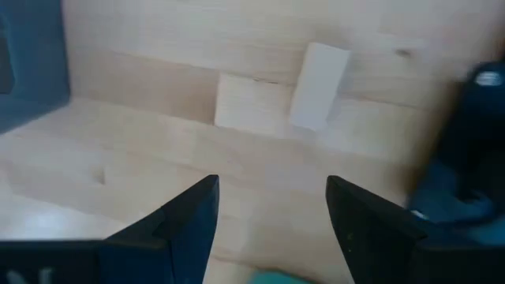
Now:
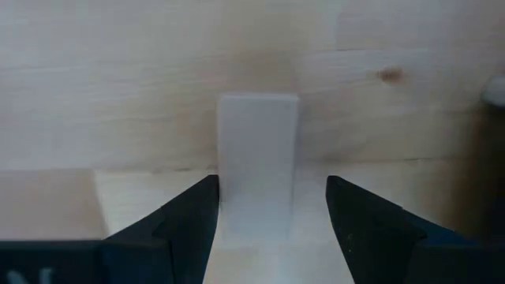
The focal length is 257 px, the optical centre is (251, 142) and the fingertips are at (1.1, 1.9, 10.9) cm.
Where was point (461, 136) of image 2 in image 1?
[437, 97]
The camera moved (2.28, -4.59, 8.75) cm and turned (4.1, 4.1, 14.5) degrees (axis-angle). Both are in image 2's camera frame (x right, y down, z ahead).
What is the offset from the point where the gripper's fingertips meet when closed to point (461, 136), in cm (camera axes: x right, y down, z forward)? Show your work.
Same point in image 1: (437, 97)
Lens distortion: small
Without the rotation = (437, 97) rotated by (-4.1, -4.1, -14.5) degrees = (394, 77)
Shift in x = 394 - 461 = -67 px
Pixels from centre = 394 - 251 = 143 px
Depth = (focal length * move right - pixels from centre * move ahead) / shift = (257 * 2.28 - 143 * 8.75) / (-67) = (585.96 - 1251.25) / (-67) = -665.29 / (-67) = 9.9 cm
Right of the camera = (x - centre x) * depth / focal length = (461 - 251) * 9.9 / 257 = 8.1 cm
Down from the camera = (y - centre y) * depth / focal length = (136 - 142) * 9.9 / 257 = -0.2 cm
From the fingertips = (right, down, depth) - fingertips = (8.1, -0.2, 9.9) - (1.1, 1.9, 10.9) = (7.0, -2.1, -1.0) cm
Would the fingertips close on that exact spot? no
